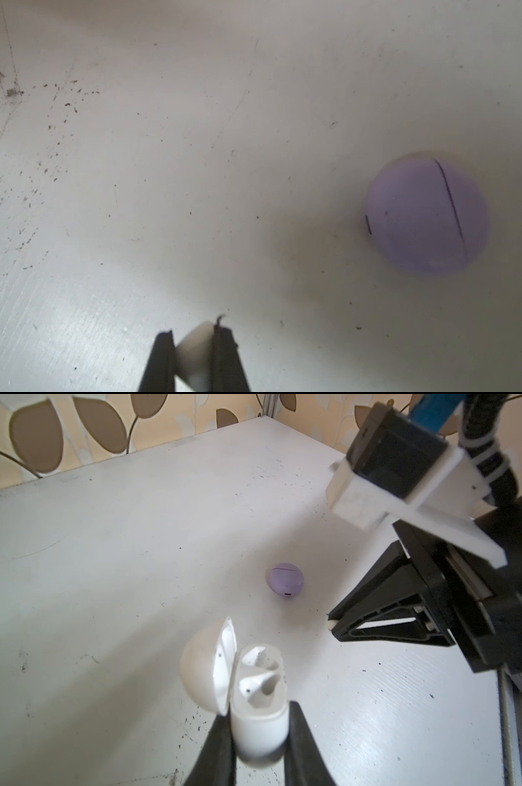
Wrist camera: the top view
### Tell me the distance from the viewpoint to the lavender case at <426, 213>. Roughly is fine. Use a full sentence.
The scene depth at the lavender case at <426, 213> is 16 cm.

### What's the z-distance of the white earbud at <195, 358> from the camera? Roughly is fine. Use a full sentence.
The camera sees the white earbud at <195, 358> at a depth of 9 cm.

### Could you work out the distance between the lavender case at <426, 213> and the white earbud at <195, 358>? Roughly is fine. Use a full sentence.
The real-world distance between the lavender case at <426, 213> and the white earbud at <195, 358> is approximately 12 cm.

